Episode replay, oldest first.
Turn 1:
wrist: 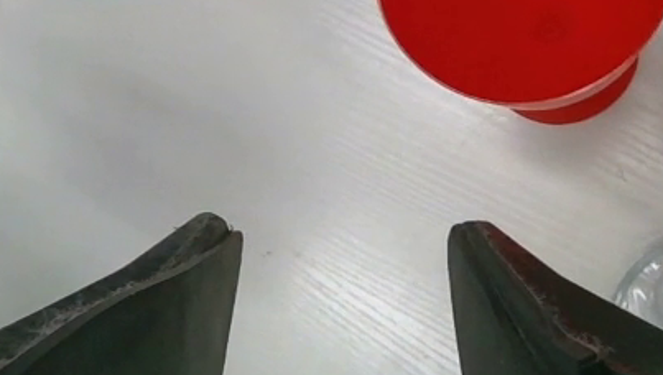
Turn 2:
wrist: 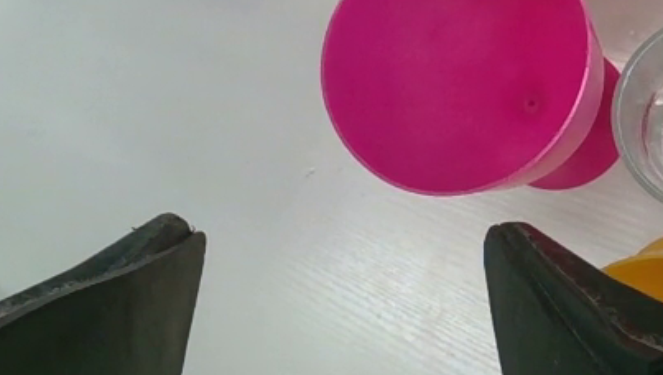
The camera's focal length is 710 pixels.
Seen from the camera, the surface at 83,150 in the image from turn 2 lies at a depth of 20.0 inches.
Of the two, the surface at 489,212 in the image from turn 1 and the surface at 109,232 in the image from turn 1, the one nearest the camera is the surface at 489,212 in the image from turn 1.
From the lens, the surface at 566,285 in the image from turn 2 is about 4.0 inches away.
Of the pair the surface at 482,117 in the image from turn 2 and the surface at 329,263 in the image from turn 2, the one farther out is the surface at 329,263 in the image from turn 2.
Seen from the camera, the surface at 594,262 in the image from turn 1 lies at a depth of 13.4 inches.
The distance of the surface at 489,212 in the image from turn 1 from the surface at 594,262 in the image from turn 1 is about 2.2 inches.
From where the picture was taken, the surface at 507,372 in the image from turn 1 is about 3.9 inches away.
